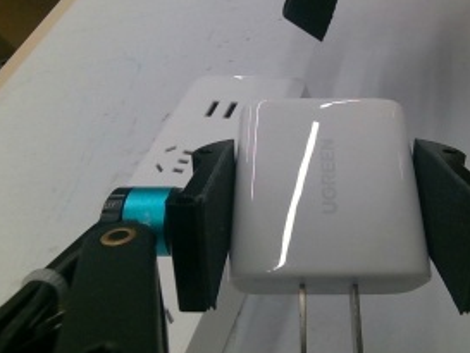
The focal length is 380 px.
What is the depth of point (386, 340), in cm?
16.0
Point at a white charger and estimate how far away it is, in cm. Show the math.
Location: (329, 238)
Edges: (235, 226), (420, 226)
Span in pixels = 420 - 235 = 185 px
True span ≈ 4.0 cm
Depth = focal length × true span / span in pixels = 380 × 4.0 / 185 = 8.2 cm
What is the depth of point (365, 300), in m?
0.17
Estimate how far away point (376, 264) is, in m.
0.07
